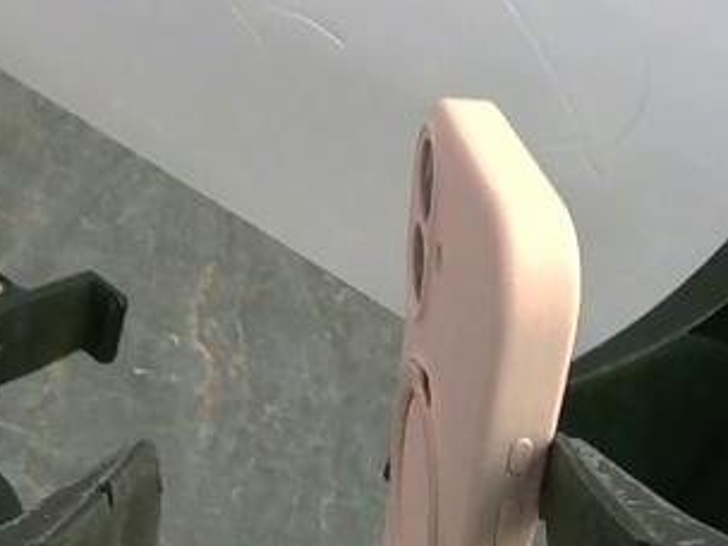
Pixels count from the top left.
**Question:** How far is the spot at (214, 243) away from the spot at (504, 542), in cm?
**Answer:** 65.1

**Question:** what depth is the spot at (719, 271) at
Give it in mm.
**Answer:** 231

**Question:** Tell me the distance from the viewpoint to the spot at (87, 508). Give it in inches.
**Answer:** 4.4

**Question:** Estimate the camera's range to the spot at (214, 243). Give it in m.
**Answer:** 0.780

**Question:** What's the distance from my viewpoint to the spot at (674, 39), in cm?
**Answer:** 71.7

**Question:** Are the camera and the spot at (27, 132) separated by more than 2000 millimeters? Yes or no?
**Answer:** No

